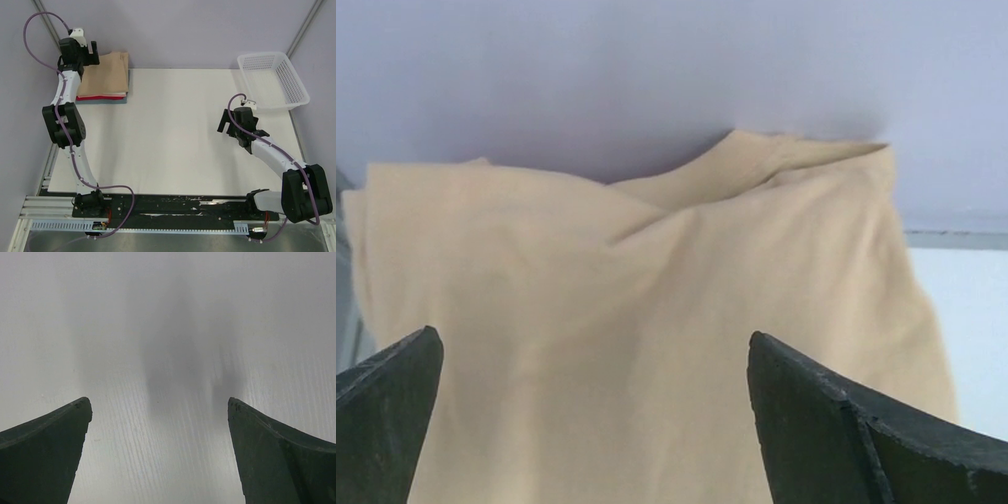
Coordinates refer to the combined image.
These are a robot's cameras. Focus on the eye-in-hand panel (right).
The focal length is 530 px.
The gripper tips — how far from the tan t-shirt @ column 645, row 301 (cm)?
10.4 centimetres
